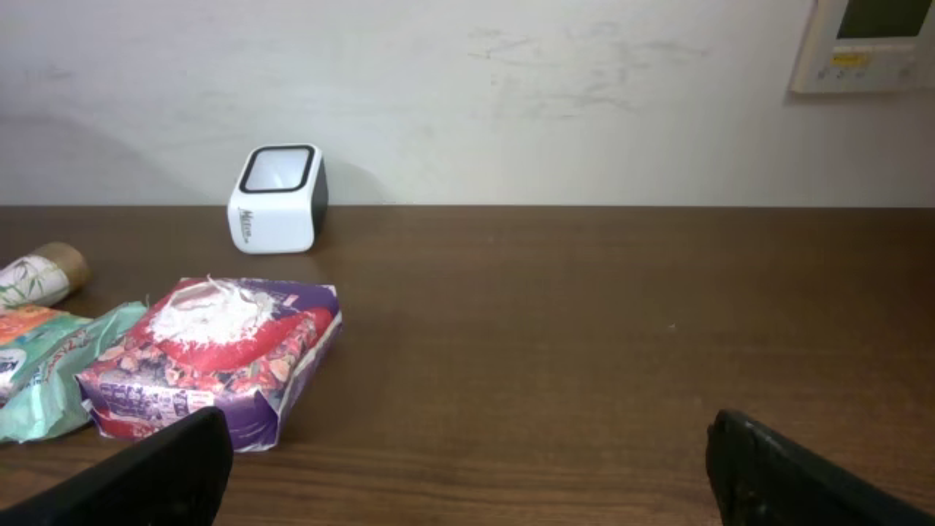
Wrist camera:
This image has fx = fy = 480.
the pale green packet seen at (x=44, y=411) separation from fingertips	12.5 inches
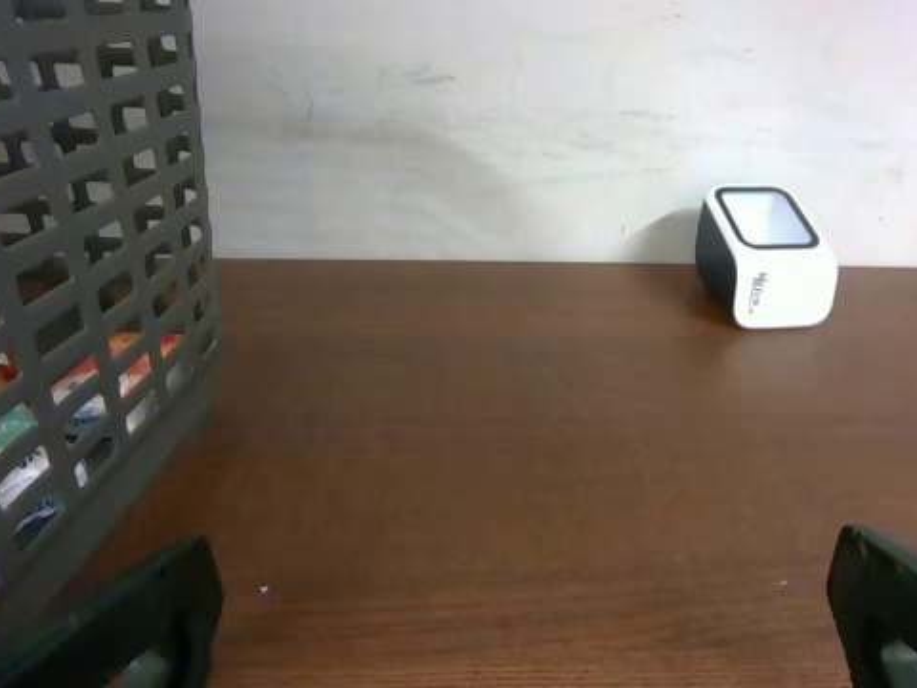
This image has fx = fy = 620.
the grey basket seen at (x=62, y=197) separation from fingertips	9.1 inches
